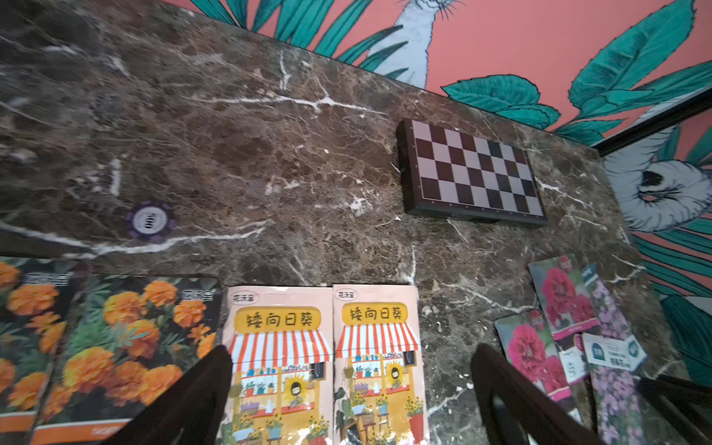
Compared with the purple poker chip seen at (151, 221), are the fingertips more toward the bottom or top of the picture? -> Bottom
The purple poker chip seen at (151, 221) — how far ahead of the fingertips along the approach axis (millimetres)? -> 159 millimetres
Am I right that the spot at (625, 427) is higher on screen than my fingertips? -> No
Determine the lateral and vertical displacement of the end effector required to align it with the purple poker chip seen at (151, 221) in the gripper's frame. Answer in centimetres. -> Left 19.9 centimetres, then down 2.9 centimetres
